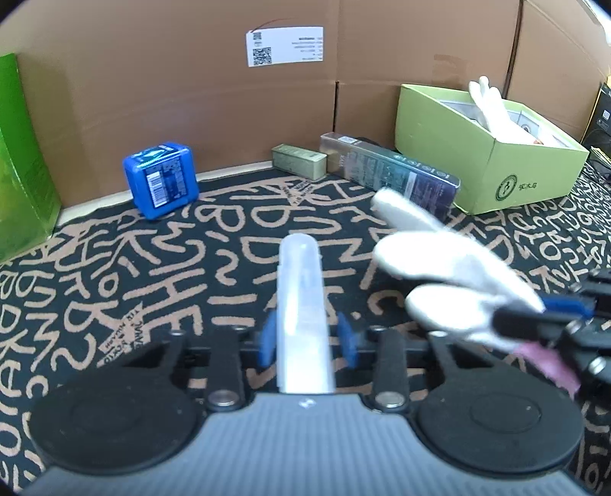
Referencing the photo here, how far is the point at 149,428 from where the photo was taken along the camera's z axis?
1.73 inches

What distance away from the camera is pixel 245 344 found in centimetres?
9.7

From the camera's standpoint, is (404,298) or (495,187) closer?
(404,298)

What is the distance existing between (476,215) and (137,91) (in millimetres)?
370

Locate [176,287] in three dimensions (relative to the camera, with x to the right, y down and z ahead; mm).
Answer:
(-91, 28, 185)

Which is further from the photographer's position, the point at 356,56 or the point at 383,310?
the point at 356,56

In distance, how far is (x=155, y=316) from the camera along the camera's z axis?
0.166 meters

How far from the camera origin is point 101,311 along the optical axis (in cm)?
16.4

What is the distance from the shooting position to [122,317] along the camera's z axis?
16.2cm

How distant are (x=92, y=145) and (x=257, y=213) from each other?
0.209m

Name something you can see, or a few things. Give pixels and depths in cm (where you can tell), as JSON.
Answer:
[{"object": "long dark carton", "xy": [389, 171], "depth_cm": 25.7}, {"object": "little olive box", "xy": [300, 160], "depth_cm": 28.7}, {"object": "small blue box", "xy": [160, 179], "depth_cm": 22.0}, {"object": "long frosted plastic case", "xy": [302, 305]}, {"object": "cardboard wall", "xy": [191, 95], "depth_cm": 24.2}]

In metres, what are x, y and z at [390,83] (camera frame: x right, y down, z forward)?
(0.105, -0.207, 0.301)

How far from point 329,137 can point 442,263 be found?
0.190 m

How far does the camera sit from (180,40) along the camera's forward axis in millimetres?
197

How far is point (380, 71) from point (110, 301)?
363mm

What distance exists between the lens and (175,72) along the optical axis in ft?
0.717

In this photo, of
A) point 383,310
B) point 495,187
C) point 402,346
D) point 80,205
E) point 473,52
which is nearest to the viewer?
point 402,346

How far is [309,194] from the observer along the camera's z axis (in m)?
0.270
